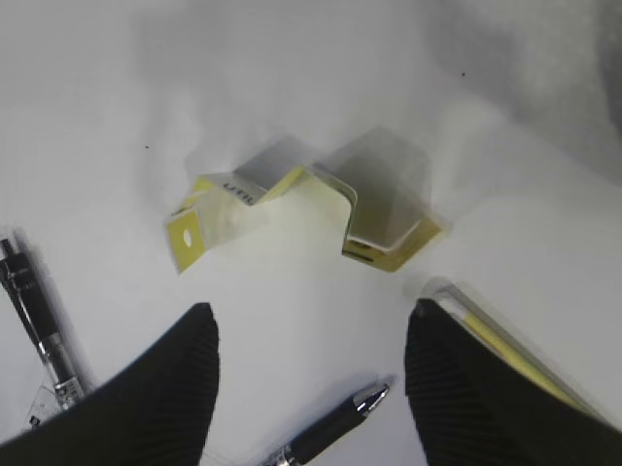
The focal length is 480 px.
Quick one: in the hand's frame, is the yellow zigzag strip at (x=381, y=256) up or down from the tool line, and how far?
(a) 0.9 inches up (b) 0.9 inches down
b
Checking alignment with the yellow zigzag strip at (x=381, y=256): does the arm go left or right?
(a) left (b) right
b
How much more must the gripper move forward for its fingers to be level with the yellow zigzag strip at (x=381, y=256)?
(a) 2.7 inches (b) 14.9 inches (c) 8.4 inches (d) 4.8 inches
a
